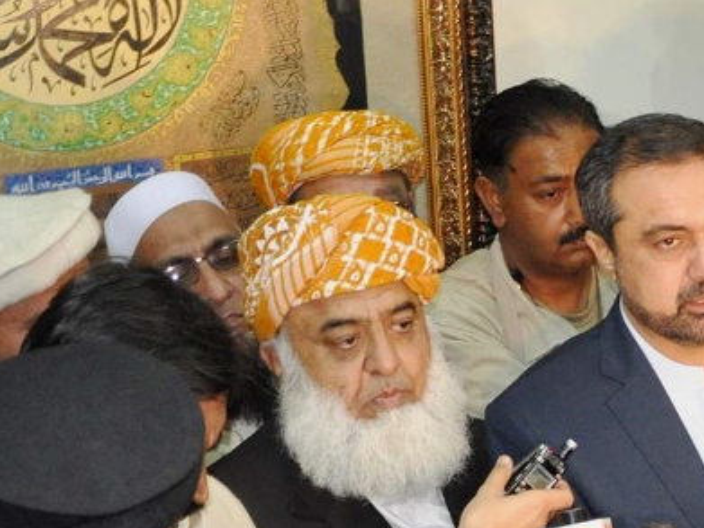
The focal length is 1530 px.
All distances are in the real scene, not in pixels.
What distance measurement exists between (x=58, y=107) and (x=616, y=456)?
1903 mm

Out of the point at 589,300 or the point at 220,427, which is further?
the point at 589,300

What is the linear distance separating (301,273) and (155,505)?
4.00ft

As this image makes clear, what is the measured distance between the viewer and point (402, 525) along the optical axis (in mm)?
2889

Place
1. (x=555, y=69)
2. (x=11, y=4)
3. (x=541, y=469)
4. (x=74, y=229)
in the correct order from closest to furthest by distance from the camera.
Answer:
1. (x=541, y=469)
2. (x=74, y=229)
3. (x=11, y=4)
4. (x=555, y=69)

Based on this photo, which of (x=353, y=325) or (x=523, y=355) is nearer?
(x=353, y=325)

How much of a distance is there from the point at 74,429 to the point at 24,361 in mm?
155

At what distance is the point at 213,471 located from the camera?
9.66 feet

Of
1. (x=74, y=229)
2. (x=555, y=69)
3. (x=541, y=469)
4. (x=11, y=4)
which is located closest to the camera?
(x=541, y=469)

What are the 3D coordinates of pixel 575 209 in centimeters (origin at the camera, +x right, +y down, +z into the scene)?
(59, -14, 405)

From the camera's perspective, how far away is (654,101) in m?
4.82

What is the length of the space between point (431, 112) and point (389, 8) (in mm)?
309

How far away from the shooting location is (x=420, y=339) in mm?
3049

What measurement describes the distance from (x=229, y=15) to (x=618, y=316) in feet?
5.47

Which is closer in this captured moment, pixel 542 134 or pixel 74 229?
pixel 74 229

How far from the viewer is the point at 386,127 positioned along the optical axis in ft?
13.3

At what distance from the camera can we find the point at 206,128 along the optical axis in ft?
13.7

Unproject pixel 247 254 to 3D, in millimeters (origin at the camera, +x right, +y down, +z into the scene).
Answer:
(-211, -16, 3146)

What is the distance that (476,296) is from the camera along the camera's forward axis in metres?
4.04

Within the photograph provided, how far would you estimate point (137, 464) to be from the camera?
1768 mm

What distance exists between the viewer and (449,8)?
4.39 m

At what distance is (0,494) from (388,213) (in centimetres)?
144

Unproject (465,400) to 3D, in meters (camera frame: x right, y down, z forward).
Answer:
(0.23, 0.28, 3.07)
